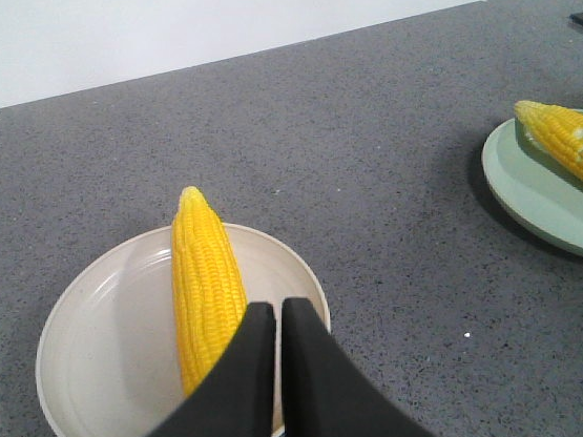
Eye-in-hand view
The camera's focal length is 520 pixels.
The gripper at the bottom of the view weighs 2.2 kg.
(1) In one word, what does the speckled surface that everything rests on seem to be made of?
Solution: Stone
(2) Point (486, 183) is further than point (116, 310) by how much? Answer in centimetres. Answer in JSON.
Solution: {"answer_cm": 10.7}
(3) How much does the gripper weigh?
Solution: The gripper weighs 2.2 kg.
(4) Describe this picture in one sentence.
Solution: Two plates, one cream and one pale green, each hold a yellow ear of corn on a dark speckled surface, with a dark gripper reaching in from the bottom edge.
